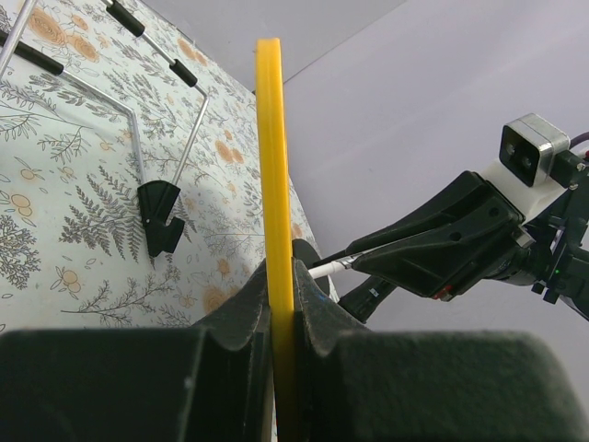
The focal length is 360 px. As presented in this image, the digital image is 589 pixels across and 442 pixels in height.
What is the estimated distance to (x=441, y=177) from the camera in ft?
2.232

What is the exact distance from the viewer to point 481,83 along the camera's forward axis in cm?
66.5

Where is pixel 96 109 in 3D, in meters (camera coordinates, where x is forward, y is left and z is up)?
(0.344, 0.184, 0.111)

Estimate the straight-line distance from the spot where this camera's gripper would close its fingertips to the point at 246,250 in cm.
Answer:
32.6

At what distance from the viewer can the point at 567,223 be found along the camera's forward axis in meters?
0.323

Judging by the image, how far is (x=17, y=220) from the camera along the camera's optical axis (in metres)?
0.232

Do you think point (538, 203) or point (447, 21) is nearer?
point (538, 203)

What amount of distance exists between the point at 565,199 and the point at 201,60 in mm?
576

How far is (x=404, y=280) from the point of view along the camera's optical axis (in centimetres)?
30.3

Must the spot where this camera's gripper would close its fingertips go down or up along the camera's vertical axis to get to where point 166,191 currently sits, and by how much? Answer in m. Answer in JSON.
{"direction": "up", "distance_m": 0.047}

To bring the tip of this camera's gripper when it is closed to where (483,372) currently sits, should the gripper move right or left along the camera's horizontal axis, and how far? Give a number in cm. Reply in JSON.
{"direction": "right", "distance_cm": 1.8}

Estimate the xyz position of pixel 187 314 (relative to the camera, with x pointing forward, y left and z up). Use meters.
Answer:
(0.327, 0.091, -0.082)

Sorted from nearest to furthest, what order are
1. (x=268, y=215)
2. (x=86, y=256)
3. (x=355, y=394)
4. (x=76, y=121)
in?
(x=355, y=394) → (x=268, y=215) → (x=86, y=256) → (x=76, y=121)

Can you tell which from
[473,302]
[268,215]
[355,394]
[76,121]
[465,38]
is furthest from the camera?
[465,38]

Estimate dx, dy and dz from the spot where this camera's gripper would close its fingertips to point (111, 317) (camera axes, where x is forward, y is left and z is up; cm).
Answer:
(10.9, 12.5, -4.9)

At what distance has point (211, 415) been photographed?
0.045 metres

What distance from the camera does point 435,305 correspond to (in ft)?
2.179

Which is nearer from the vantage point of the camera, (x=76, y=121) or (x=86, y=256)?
(x=86, y=256)

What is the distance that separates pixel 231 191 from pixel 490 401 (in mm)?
490

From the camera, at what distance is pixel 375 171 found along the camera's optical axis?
29.11 inches

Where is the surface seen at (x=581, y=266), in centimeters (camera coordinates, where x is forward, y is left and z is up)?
(30.6, -25.3, -3.6)

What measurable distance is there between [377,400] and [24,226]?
0.890 feet

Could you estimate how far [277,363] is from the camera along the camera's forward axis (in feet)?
0.297

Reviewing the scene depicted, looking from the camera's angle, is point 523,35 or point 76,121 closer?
point 76,121

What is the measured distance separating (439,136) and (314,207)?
28.7 centimetres

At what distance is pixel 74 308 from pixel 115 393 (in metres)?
0.247

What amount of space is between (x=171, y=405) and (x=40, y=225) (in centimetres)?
26.3
